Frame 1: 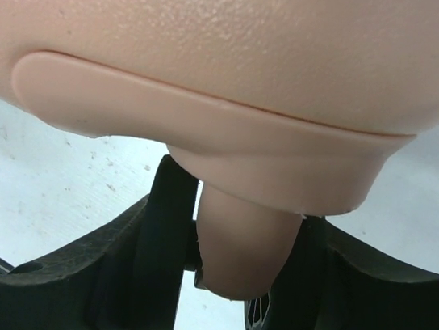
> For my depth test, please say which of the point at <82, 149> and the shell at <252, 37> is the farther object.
the point at <82, 149>
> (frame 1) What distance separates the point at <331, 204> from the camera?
around 6.9 cm
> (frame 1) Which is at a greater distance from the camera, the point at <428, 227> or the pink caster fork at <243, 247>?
the point at <428, 227>
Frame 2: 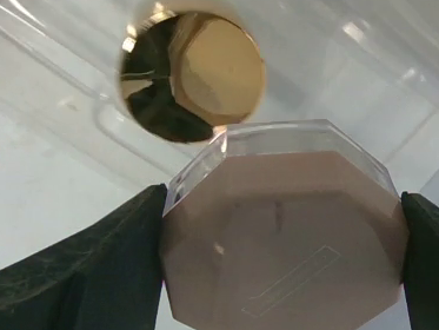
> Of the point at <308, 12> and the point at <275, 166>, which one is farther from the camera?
the point at <308, 12>
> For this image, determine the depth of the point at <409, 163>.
around 36.6 cm
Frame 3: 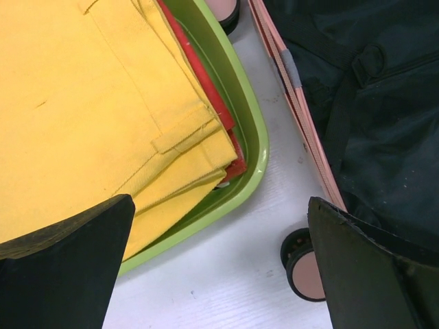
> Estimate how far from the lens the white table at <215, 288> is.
around 32.1 cm
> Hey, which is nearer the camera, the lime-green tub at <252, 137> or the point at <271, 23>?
the point at <271, 23>
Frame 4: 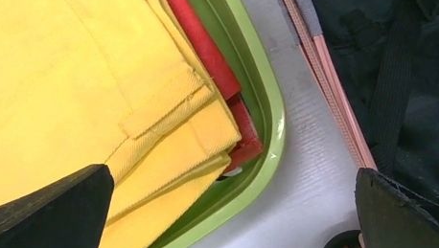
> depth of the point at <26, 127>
around 27.5 cm
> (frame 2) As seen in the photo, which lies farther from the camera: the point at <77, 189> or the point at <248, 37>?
the point at <77, 189>
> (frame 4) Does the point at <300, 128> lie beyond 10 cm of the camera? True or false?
true
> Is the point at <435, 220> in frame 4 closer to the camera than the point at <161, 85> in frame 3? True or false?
true
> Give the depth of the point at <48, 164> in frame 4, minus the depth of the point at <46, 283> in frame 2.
18.4 cm
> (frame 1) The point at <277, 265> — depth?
around 8.9 cm
